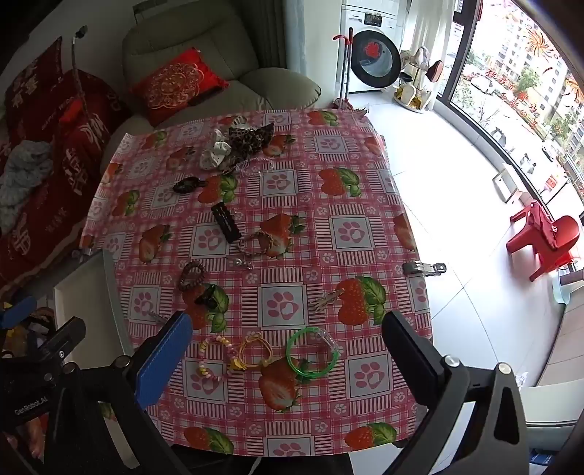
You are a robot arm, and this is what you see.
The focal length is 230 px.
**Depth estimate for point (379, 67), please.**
129.4 cm.

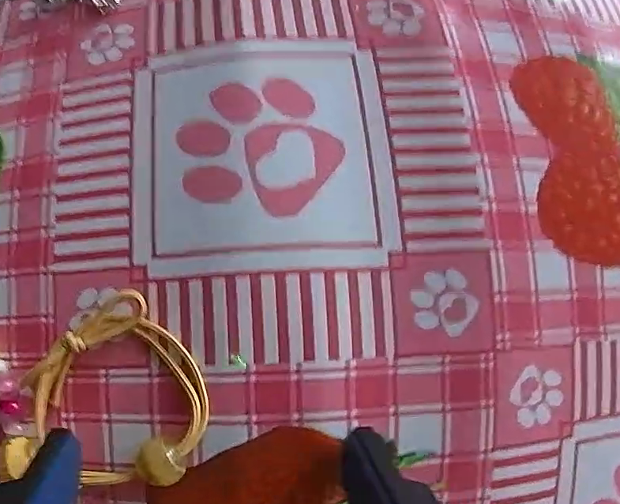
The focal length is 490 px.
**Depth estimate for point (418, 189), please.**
13.9 cm.

